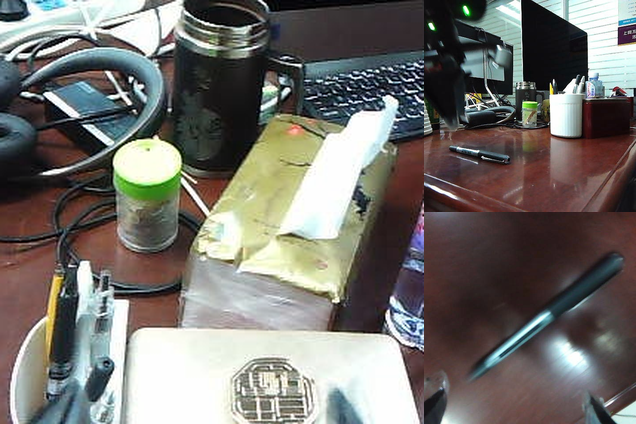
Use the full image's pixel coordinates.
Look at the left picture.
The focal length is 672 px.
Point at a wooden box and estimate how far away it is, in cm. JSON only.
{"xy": [271, 406], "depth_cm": 33.3}
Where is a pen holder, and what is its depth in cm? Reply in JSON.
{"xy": [25, 378], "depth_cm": 32.8}
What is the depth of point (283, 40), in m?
0.649
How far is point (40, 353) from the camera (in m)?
0.343
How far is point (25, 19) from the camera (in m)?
0.754
